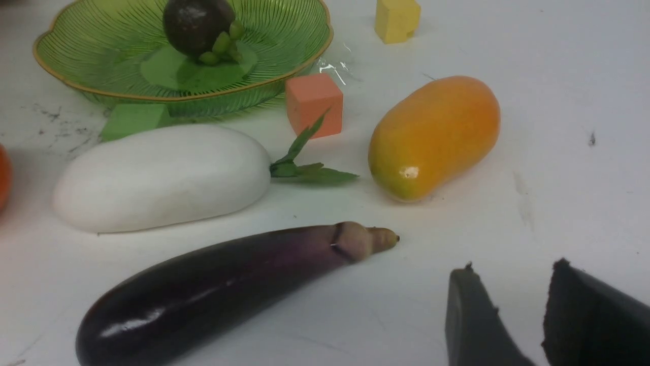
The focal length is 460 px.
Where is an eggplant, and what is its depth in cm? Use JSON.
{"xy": [181, 303], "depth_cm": 19.7}
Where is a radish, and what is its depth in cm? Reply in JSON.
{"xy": [176, 174], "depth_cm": 25.8}
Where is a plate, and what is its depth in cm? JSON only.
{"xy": [104, 51], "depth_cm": 42.7}
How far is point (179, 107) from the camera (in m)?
0.334
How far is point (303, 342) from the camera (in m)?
0.232
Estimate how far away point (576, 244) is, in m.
0.280
